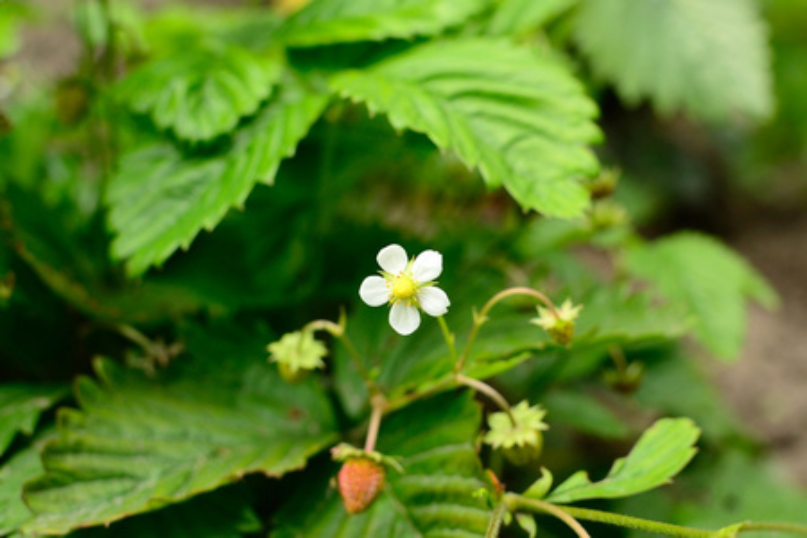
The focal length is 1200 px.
camera to the large green leaf at (x=490, y=115) distance pls
23.1 cm
I need the actual distance from pixel (x=83, y=104) to the flower bud at (x=517, y=433), not the on-screen one.
13.6 cm
the depth at the flower bud at (x=517, y=433)?
20.9 cm
From where this photo was taken, how far away is the ripening strawberry?
20.4 cm
